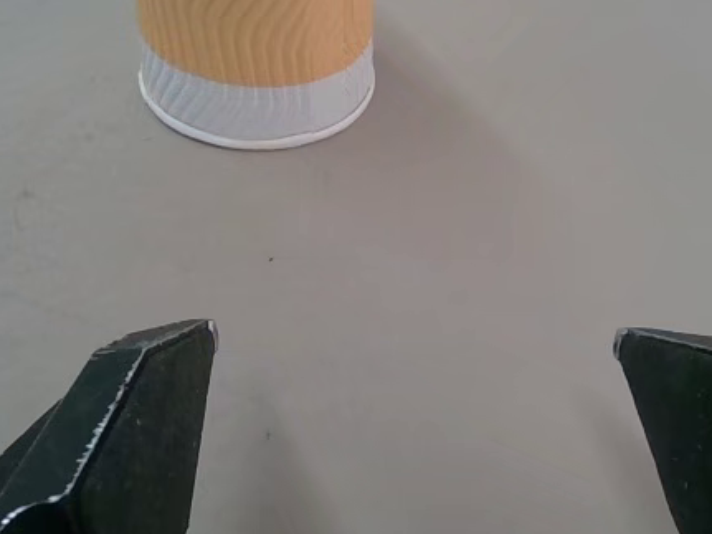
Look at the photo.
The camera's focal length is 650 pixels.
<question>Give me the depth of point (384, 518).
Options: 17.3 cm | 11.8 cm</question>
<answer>11.8 cm</answer>
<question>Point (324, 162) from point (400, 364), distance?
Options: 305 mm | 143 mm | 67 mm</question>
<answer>67 mm</answer>
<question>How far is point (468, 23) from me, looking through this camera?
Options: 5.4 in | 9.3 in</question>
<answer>9.3 in</answer>
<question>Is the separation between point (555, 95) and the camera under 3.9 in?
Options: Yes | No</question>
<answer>No</answer>
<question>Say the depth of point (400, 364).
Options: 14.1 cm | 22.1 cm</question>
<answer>14.1 cm</answer>
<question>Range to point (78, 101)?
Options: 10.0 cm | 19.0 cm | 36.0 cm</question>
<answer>19.0 cm</answer>
